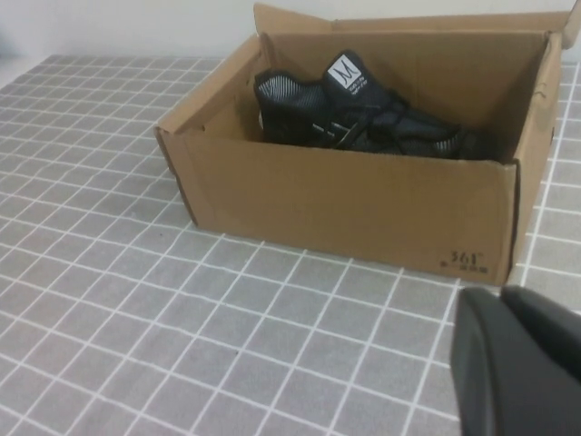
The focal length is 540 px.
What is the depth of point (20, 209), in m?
0.696
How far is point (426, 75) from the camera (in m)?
0.579
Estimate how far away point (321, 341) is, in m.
0.446
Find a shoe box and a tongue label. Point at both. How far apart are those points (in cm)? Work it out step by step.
Shoe box: at (442, 217), depth ≈ 42.6 cm
Tongue label: at (343, 72), depth ≈ 56.2 cm
Difference in the image plane ≈ 16.3 cm
Depth difference = 56.2 − 42.6 = 13.6 cm
Total distance = √(difference in the image plane² + depth difference²) = √(16.3² + 13.6²) = 21.2 cm
